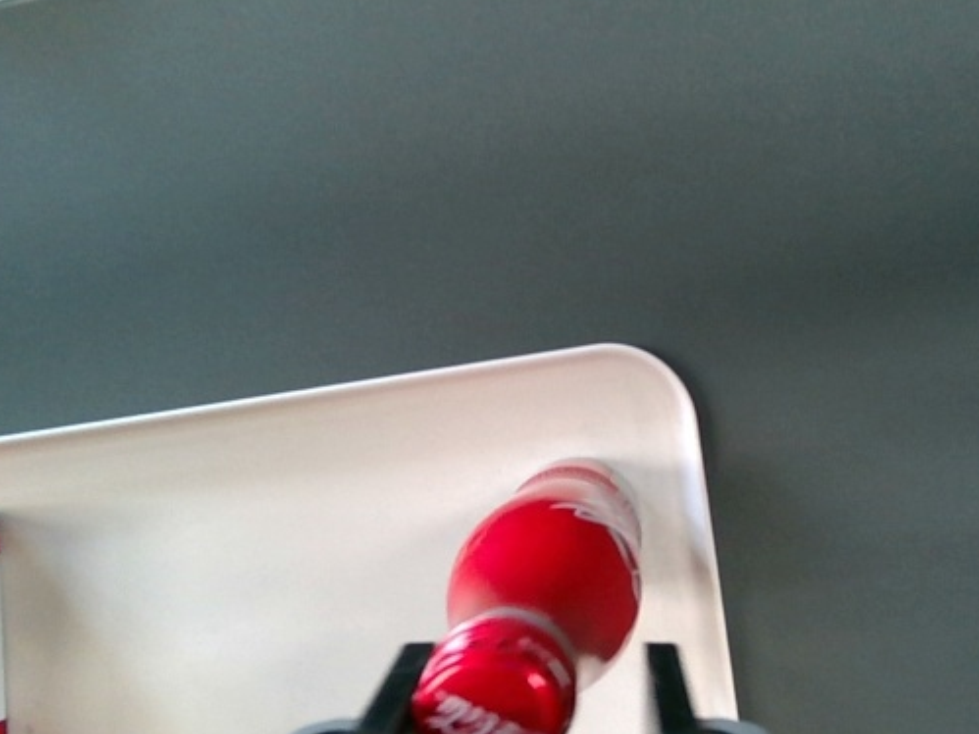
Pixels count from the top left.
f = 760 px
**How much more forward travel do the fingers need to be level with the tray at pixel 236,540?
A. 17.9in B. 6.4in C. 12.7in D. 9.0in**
B

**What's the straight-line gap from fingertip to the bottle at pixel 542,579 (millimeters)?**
22mm.

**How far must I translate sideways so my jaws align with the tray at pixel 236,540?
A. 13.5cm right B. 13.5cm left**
B

